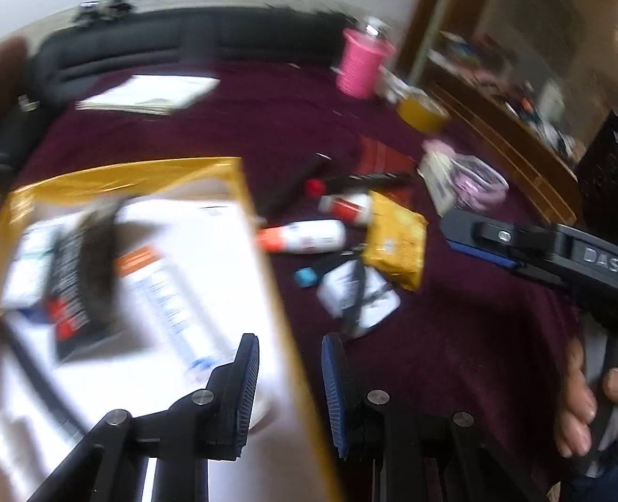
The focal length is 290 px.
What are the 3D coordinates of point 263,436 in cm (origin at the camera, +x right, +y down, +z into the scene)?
(-2.5, 10.9, 14.3)

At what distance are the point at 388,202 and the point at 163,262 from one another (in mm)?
191

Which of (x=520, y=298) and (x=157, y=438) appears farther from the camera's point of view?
(x=520, y=298)

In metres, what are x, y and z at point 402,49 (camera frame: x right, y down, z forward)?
(0.579, -1.207, 1.355)

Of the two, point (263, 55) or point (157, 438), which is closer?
point (157, 438)

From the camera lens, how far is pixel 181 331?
0.156 metres

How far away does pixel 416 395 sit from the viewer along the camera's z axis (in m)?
0.187

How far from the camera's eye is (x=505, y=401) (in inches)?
7.73

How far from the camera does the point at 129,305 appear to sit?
0.156m

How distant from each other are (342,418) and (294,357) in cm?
10.3

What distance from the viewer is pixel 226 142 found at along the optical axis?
0.327 meters

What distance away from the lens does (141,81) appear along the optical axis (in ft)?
1.342

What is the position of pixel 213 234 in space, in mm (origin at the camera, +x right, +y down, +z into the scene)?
(-78, -14, 228)

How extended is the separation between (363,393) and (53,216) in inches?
10.92

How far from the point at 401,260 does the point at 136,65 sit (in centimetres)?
138.1

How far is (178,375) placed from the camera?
150 mm

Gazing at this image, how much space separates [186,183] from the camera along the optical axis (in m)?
0.228

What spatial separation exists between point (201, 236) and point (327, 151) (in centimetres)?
21.7

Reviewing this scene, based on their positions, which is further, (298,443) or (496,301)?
(496,301)

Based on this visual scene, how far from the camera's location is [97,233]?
0.513ft

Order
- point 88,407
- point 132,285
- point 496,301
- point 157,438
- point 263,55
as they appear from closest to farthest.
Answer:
1. point 157,438
2. point 88,407
3. point 132,285
4. point 496,301
5. point 263,55

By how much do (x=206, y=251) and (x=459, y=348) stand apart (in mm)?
233

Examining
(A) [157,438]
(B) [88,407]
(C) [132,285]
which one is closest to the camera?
(A) [157,438]
